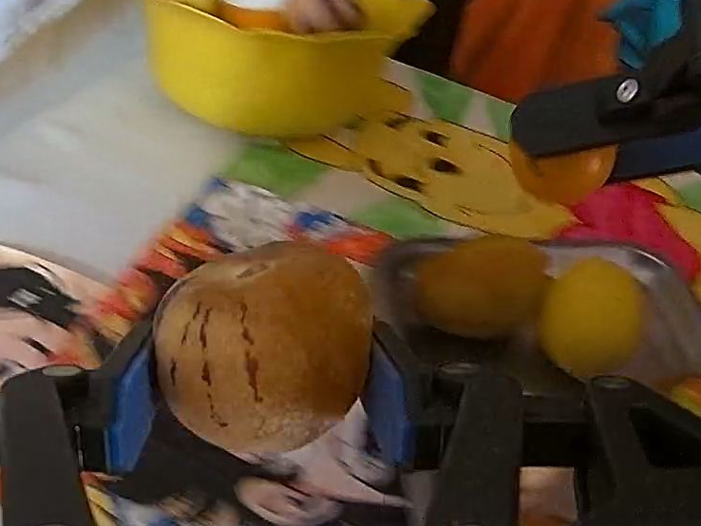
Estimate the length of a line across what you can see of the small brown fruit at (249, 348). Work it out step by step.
Real size ≈ 3.9 cm
Opposite edges: (156, 352), (370, 344)
Size in pixels = √((370 − 156)² + (352 − 344)²) = 214 px
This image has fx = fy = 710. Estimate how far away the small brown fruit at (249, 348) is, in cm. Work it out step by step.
Distance = focal length × real size / size in pixels = 710 × 3.9 / 214 = 12.9 cm
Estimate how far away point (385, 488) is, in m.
0.267
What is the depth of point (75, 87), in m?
0.518
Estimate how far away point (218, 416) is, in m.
0.120
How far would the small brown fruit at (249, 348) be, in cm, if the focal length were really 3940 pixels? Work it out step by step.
Distance = focal length × real size / size in pixels = 3940 × 3.9 / 214 = 71.8 cm
